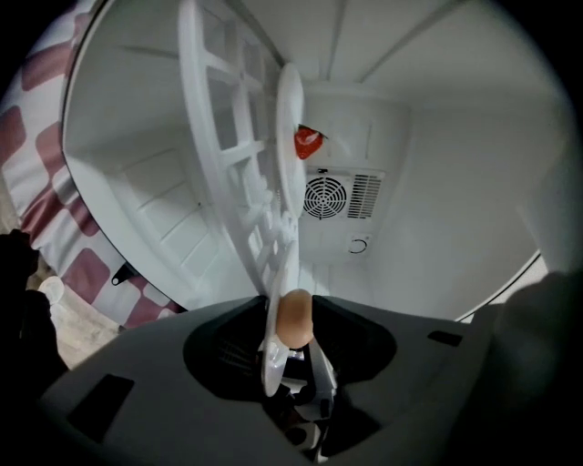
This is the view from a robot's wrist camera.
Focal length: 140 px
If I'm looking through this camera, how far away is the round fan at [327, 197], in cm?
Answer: 21.9 cm
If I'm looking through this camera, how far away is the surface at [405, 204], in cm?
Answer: 17.3 cm
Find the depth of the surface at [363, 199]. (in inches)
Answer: 8.6 in
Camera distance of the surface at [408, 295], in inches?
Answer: 5.9 in
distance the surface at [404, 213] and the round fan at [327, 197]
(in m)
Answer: 0.126 m
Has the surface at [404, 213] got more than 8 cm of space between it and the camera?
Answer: Yes
